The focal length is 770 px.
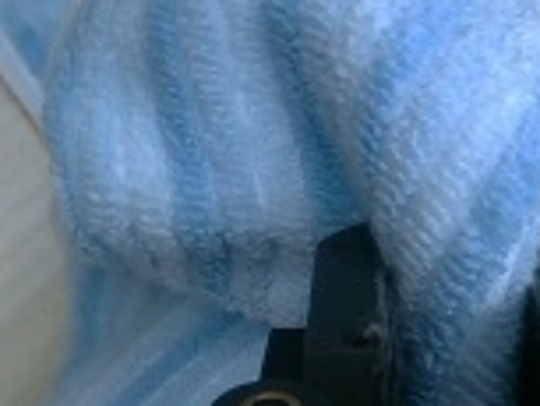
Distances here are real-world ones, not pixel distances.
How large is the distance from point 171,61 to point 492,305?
2.09 inches

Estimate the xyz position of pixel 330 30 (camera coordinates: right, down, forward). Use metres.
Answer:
(0.007, -0.020, 0.091)

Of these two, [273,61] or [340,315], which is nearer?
[340,315]

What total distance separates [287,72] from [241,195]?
17 mm

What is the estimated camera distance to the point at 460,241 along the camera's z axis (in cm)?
8.2

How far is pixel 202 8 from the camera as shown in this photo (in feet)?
0.337

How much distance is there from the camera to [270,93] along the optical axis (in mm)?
99

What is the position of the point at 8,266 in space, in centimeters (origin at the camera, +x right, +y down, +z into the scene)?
(-5.8, 1.4, 18.0)

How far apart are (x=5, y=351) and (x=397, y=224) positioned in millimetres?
119

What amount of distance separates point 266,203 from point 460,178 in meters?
0.027

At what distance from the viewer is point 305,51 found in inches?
3.68

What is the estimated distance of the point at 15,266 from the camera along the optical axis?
0.180 meters

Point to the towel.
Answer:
(330, 118)

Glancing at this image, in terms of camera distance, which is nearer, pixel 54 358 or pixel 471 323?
pixel 471 323

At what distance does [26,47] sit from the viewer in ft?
0.640

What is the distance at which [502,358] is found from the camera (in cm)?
8.1

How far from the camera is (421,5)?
8.9 centimetres
